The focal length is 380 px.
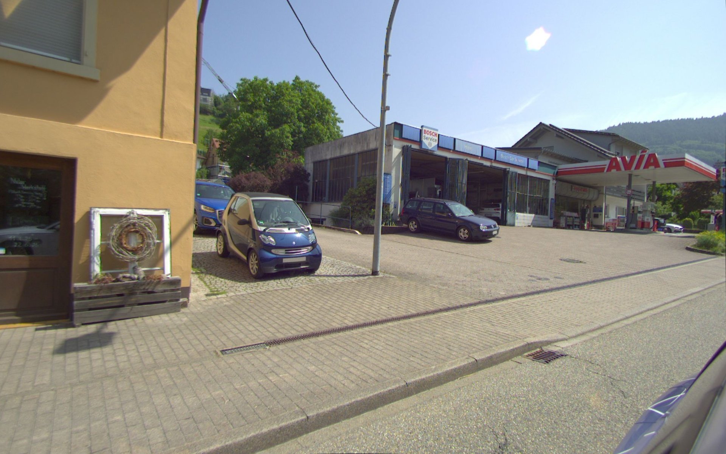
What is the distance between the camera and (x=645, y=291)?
7994 mm

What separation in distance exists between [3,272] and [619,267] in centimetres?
1375

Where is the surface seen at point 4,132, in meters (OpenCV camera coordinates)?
(-4.21, -1.04, 4.47)

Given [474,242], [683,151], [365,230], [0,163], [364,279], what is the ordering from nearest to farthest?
[0,163], [364,279], [474,242], [365,230], [683,151]

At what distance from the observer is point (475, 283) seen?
775 centimetres

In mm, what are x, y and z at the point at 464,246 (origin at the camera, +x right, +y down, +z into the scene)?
(3729, 798, 13183)

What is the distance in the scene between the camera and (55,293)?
4938 millimetres

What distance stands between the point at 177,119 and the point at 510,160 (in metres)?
23.9

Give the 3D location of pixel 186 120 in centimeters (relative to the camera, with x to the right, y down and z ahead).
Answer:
(-260, -149, 568)

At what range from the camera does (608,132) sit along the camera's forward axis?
116ft

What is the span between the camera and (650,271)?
10678 mm

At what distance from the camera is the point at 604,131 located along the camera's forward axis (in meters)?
35.2

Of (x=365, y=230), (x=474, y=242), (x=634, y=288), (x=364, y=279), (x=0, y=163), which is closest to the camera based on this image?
(x=0, y=163)

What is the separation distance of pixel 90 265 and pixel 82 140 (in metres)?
1.58

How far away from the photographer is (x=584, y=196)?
32.9 m

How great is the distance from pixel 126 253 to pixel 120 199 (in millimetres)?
739

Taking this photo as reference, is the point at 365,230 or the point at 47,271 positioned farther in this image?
the point at 365,230

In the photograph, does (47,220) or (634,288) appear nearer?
(47,220)

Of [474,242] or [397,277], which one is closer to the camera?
[397,277]

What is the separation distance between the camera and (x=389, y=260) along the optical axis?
1004cm

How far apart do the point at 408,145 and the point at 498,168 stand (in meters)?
12.8

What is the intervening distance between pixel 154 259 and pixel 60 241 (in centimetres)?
113

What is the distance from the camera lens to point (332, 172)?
2470cm
